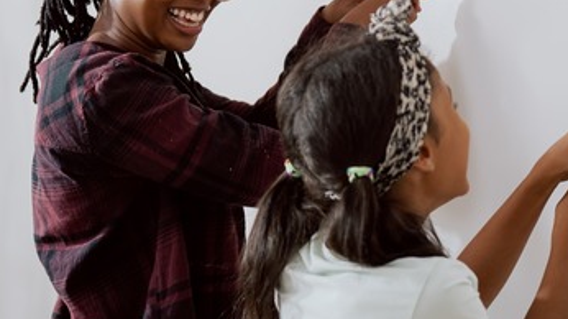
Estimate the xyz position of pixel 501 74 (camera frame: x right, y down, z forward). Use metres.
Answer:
(0.24, -0.09, 1.44)

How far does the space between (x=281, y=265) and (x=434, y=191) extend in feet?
0.52

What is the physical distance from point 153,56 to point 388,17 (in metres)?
0.40

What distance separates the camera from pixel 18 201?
245 centimetres

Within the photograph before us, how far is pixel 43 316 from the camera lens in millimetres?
2374

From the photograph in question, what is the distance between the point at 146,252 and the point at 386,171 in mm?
415

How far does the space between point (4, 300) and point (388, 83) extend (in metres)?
1.60

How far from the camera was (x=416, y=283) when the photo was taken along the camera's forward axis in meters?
1.14

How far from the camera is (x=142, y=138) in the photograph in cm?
140

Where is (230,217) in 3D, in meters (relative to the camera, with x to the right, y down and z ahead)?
(-0.06, 0.07, 1.55)

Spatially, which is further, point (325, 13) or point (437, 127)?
point (325, 13)

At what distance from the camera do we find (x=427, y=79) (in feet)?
3.86

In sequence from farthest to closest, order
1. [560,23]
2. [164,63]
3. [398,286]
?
1. [164,63]
2. [560,23]
3. [398,286]

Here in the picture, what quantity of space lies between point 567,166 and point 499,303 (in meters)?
0.27

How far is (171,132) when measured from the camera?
140 cm

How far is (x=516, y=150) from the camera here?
1438mm

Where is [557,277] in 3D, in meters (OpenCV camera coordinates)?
(0.25, 0.11, 1.24)

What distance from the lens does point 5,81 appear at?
2470mm

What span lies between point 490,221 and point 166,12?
43 cm

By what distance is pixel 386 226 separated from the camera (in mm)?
1176

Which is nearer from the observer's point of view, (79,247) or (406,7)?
(406,7)

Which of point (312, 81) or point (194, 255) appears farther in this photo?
point (194, 255)

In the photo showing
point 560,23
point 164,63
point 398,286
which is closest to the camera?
point 398,286
